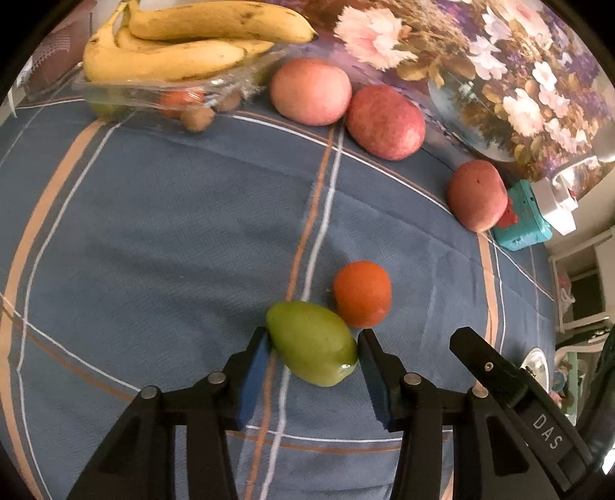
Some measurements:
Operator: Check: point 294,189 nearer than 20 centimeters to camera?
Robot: Yes
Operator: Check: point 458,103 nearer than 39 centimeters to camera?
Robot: Yes
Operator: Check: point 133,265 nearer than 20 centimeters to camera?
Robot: Yes
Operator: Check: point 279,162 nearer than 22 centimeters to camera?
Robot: Yes
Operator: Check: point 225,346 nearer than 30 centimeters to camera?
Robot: Yes
